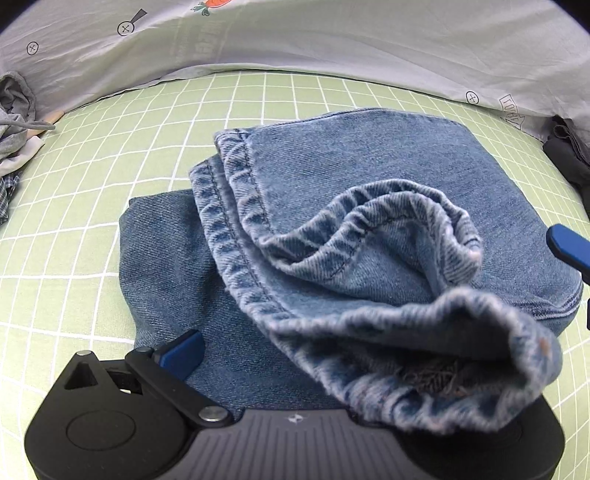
- Pixel <387, 284> and pixel <435, 169>: which of them is farther from the lens?
A: pixel <387, 284>
B: pixel <435, 169>
- B
- From where this photo was taken, how far away is pixel <217, 310>?
A: 327 millimetres
B: 211 millimetres
C: 136 millimetres
- C
- State how much farther from the camera pixel <109, 116> is than pixel <248, 171>.
A: 141 millimetres
B: 71 millimetres
- A
- Relative to the camera, is pixel <303, 393> nearer than pixel <177, 98>?
A: No
B: Yes
- B
